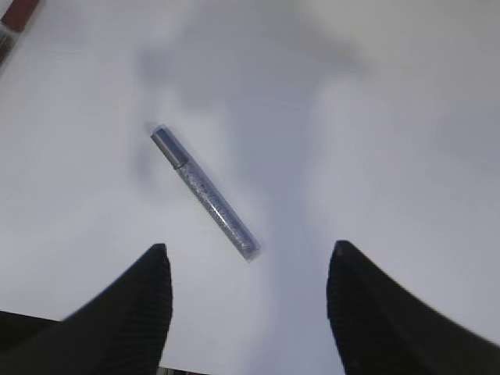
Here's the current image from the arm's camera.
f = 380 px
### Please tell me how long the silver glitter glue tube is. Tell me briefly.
13.2 centimetres or so.

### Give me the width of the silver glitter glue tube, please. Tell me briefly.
Something like 1.7 centimetres.

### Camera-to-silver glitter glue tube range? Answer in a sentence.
The camera is 29.7 centimetres from the silver glitter glue tube.

